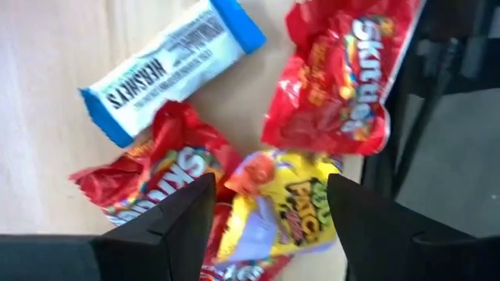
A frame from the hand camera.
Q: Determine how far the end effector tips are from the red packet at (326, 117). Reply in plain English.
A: The separation between the fingertips and the red packet at (326, 117) measures 4.6 cm.
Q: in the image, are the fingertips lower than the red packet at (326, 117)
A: Yes.
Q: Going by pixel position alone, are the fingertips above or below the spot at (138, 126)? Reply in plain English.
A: The fingertips appear below the spot at (138, 126) in the photo.
